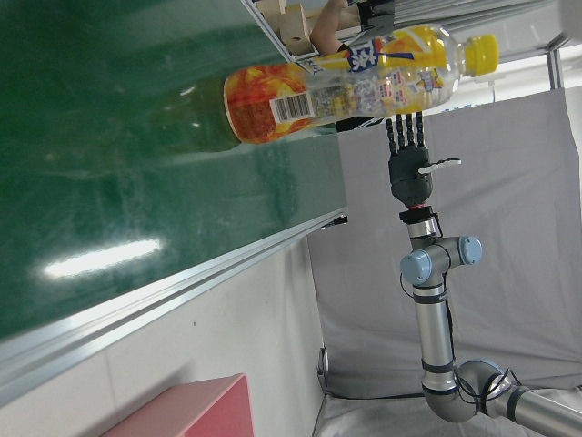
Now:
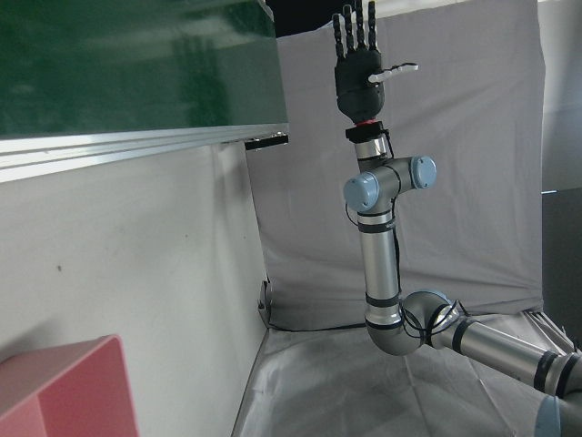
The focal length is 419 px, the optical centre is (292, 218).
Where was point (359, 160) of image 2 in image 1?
[412, 239]
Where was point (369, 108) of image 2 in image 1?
[420, 195]
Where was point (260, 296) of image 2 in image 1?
[318, 362]
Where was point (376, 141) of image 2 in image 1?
[427, 223]
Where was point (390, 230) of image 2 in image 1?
[443, 302]
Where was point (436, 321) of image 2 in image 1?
[490, 388]
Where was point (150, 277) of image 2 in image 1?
[244, 336]
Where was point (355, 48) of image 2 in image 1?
[405, 146]
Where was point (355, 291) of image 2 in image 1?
[408, 362]
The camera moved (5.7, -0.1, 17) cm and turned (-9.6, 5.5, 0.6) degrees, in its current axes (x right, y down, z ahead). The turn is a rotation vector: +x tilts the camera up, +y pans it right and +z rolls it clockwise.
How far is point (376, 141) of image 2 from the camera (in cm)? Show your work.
Same point in image 1: (427, 223)
Lens distortion: small
With the camera's turn undone = (427, 223) rotated by (9.6, -5.5, -0.6) degrees = (385, 152)
Shift in y = 152 − 141 = 11 px
Pixels from centre = 152 − 218 = -66 px
Depth = (focal length × move down − pixels from centre × move ahead) ÷ shift = (419 × (-0.1) − (-66) × 17) ÷ 11 = (-41.9 − (-1122)) ÷ 11 = 1080.1 ÷ 11 = 98.2 cm
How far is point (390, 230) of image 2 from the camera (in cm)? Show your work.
Same point in image 1: (443, 302)
Lens distortion: small
With the camera's turn undone = (443, 302) rotated by (9.6, -5.5, -0.6) degrees = (397, 228)
Shift in x = 397 − 390 = 7 px, too small to triangulate
Estimated depth ≈ 92.9 cm
